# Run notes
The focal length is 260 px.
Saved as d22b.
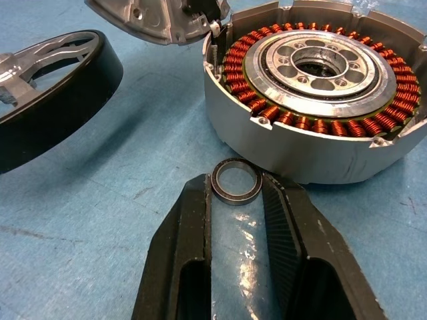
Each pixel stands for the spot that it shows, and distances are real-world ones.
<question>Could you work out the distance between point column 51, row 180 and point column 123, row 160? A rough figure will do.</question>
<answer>3 cm</answer>
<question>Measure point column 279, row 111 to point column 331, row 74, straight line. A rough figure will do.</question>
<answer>4 cm</answer>
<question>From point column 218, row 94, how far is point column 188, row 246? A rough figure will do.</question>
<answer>6 cm</answer>
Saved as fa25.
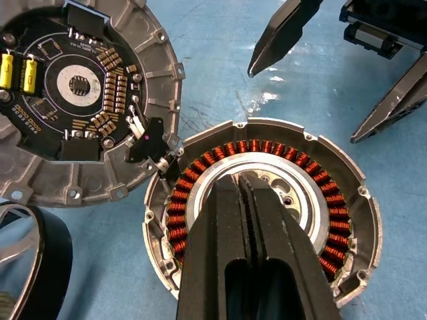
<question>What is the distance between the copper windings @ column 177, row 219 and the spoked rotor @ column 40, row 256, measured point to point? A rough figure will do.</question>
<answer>5 cm</answer>
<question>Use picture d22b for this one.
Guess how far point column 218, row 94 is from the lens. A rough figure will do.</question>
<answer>9 cm</answer>
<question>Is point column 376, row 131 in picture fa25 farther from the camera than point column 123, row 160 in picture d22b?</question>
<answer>yes</answer>
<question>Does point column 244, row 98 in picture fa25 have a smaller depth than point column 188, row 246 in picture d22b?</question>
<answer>no</answer>
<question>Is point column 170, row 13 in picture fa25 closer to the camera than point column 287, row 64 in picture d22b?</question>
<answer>no</answer>
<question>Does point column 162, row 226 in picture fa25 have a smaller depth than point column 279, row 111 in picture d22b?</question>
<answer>no</answer>
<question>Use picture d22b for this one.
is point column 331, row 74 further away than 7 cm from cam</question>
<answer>yes</answer>
